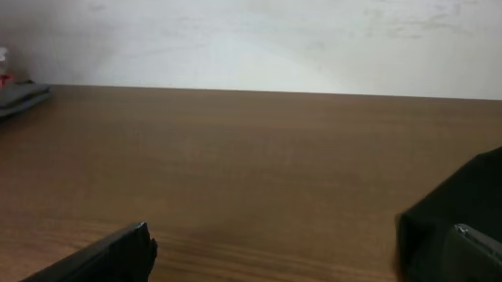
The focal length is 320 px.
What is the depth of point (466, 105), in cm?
56.3
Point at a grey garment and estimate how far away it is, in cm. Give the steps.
Position in the image: (16, 96)
Endpoints: (13, 83), (21, 111)
Size in pixels = sqrt((21 - 13)^2 + (111 - 83)^2) = 29 px
Real size: about 5.4 cm
Depth = focal length * real size / size in pixels = 320 * 5.4 / 29 = 59.6 cm
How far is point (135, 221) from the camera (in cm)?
34.3
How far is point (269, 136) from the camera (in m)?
0.491
